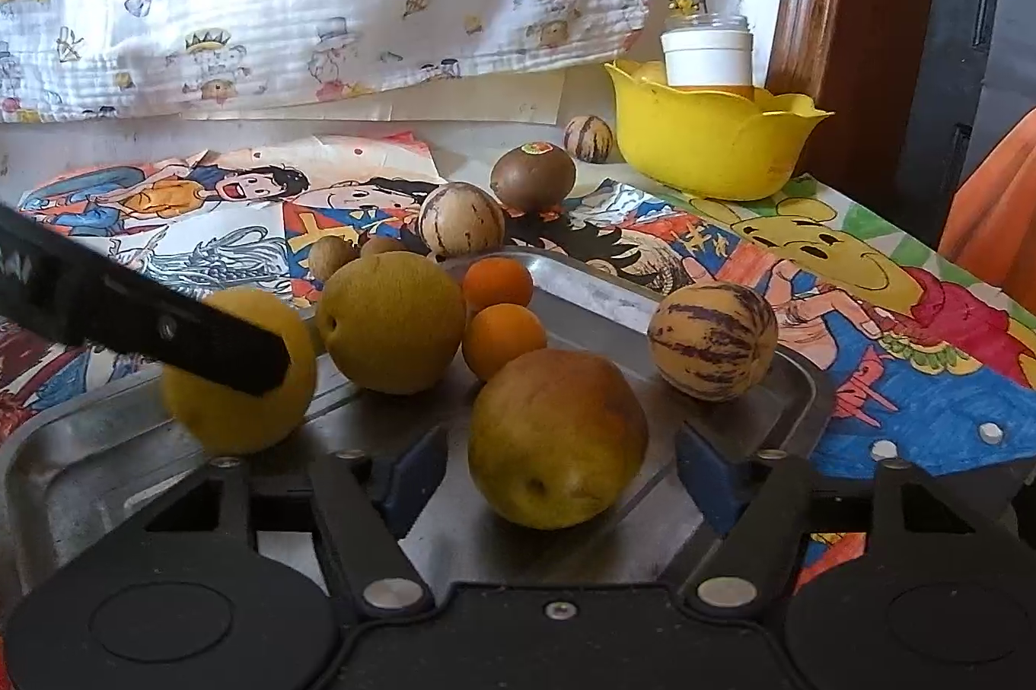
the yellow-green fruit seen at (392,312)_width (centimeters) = 5
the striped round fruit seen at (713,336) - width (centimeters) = 5
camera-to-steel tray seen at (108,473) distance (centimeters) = 15
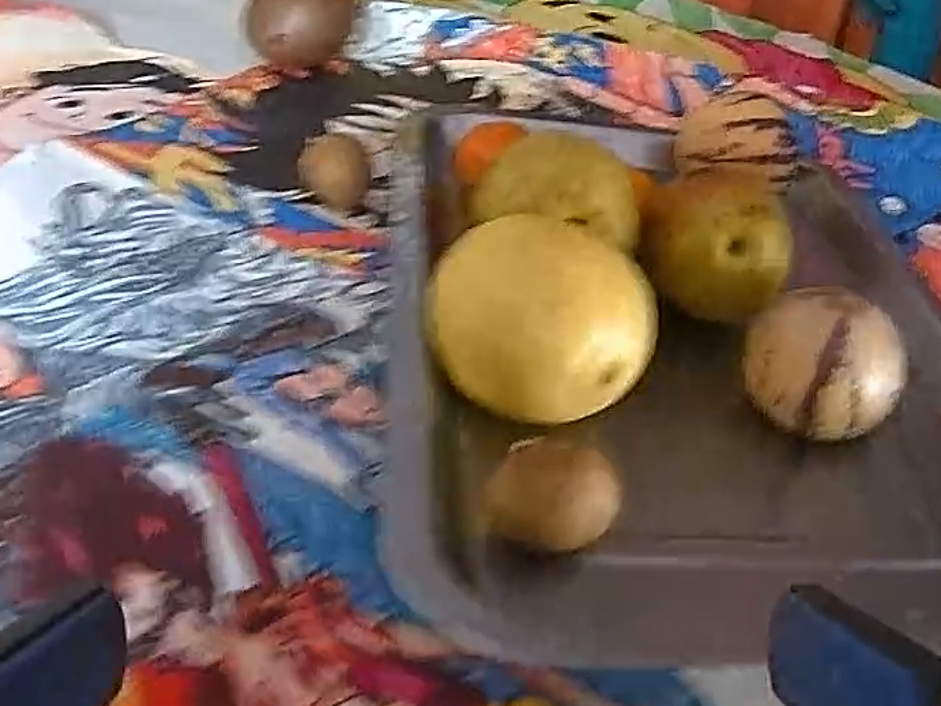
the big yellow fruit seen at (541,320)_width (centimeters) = 6
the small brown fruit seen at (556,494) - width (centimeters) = 3
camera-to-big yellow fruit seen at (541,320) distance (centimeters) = 25
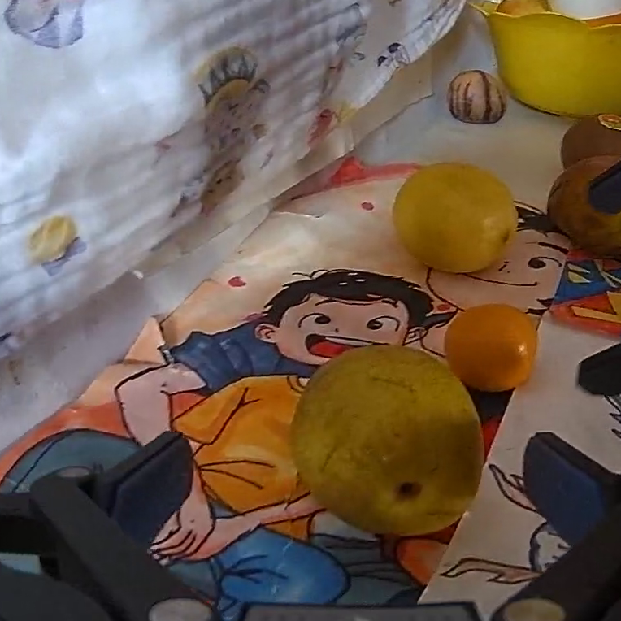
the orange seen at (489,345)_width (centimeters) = 3
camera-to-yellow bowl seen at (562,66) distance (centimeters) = 46
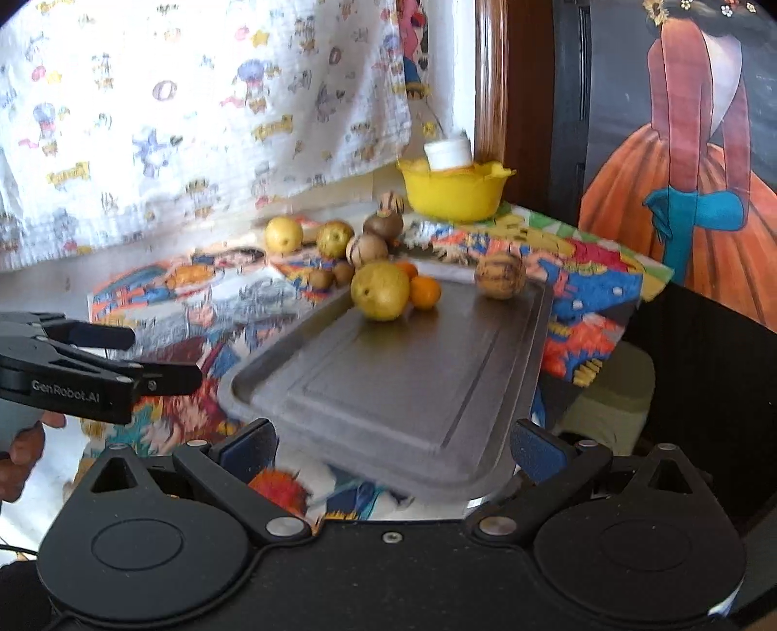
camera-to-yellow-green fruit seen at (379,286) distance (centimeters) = 31
